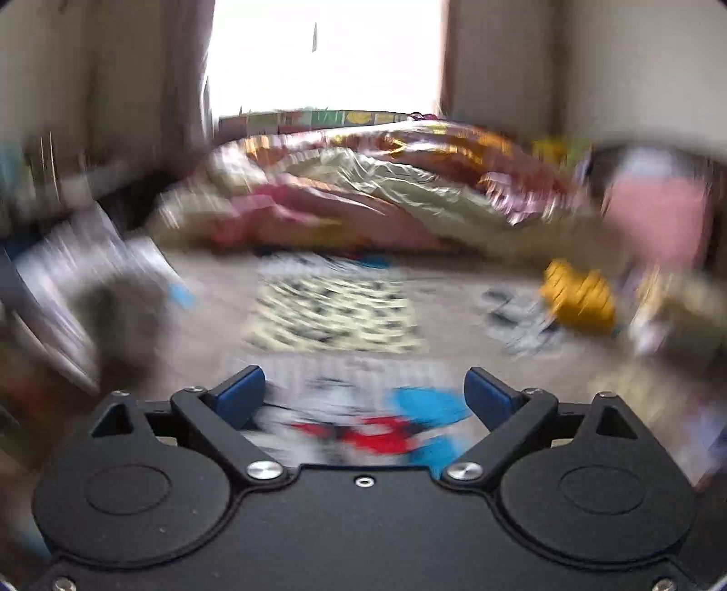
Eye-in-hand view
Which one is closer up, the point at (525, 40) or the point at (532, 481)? The point at (532, 481).
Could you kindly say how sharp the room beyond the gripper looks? Blurry, especially towards the sides
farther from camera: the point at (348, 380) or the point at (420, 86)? The point at (420, 86).
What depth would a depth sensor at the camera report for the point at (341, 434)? 16.1 inches.
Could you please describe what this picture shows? A black two-fingered gripper with blue pads faces a cluttered room where pieces of fabric lie spread out in front of a large heap of bedding or cloth, with a bright window behind.
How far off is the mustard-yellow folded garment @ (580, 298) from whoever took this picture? 24.7 inches.
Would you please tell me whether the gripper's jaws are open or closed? Open
